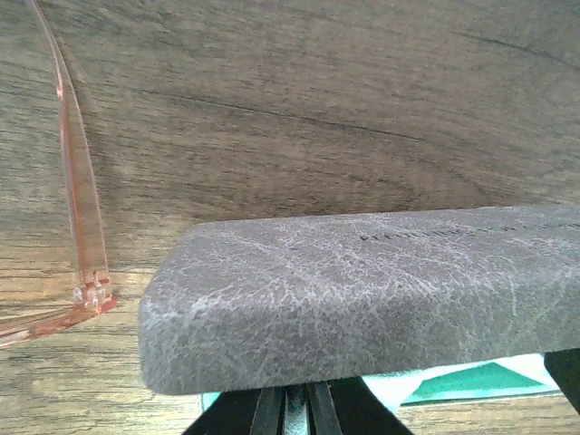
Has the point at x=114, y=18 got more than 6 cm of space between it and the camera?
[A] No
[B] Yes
B
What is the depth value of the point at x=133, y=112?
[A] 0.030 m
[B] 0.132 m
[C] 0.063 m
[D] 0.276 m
B
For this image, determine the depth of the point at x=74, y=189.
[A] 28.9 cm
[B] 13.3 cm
B
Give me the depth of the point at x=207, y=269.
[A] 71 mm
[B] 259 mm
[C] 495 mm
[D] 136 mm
A
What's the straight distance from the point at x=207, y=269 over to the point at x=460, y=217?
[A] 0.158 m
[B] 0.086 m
B
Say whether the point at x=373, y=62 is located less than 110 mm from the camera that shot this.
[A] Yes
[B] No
B
